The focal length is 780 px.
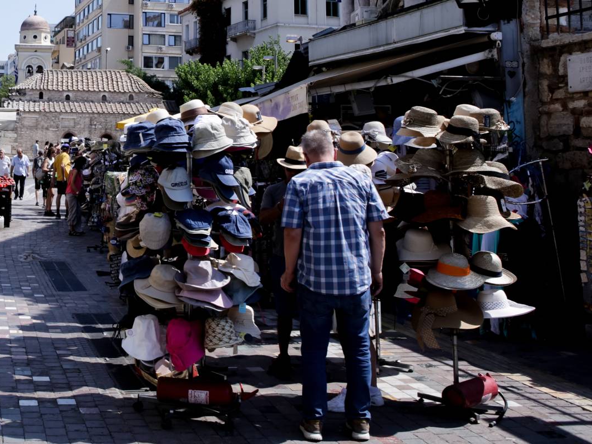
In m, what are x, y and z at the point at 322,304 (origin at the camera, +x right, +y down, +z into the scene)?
(0.16, 0.50, 4.69)

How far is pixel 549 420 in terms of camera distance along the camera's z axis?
5203mm

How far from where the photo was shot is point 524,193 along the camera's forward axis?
24.5 ft

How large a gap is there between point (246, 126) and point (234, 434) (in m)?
2.16

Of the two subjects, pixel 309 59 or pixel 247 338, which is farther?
pixel 309 59

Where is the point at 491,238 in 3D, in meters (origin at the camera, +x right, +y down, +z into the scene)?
(1.87, 0.16, 7.39)

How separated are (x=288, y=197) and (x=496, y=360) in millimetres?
3109

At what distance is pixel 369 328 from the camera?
17.3 ft

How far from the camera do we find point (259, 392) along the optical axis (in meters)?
5.68

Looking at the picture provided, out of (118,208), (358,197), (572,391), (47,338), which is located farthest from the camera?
(118,208)

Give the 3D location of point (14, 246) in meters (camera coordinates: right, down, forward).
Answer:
(-4.90, 0.43, 13.57)

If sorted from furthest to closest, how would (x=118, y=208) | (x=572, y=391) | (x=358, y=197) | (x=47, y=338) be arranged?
1. (x=118, y=208)
2. (x=47, y=338)
3. (x=572, y=391)
4. (x=358, y=197)

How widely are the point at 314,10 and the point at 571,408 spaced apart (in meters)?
44.2

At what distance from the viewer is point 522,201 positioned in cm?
741

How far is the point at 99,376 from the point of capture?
5948 millimetres

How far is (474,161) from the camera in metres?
5.33

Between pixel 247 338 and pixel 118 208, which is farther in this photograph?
pixel 118 208

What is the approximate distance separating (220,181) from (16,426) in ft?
6.44

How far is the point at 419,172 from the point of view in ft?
17.6

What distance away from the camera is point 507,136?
315 inches

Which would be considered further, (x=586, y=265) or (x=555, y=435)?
(x=586, y=265)

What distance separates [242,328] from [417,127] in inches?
74.7

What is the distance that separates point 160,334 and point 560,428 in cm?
272
